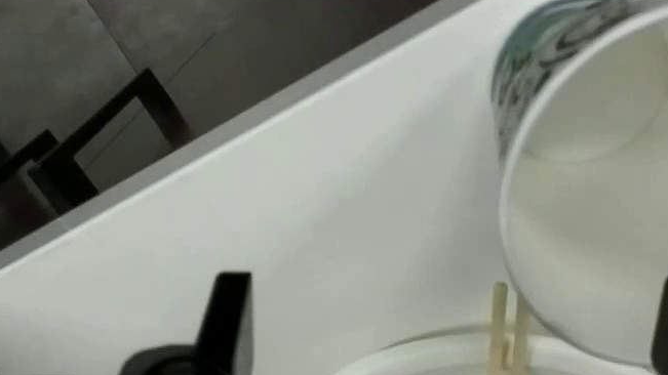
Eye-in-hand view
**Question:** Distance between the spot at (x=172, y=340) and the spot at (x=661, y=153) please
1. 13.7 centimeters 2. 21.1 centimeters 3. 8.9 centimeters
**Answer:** 2

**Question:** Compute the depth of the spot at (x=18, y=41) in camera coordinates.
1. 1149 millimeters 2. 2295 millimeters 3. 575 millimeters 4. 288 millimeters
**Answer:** 1

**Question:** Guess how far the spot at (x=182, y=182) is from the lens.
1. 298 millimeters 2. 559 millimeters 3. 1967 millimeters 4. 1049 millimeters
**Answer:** 1

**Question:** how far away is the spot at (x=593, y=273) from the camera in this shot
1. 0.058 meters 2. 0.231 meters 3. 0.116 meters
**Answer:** 2

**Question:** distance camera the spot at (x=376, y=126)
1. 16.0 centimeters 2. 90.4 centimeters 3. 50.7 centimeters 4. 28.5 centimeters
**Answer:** 4

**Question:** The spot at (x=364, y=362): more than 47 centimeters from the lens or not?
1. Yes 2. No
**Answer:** 2

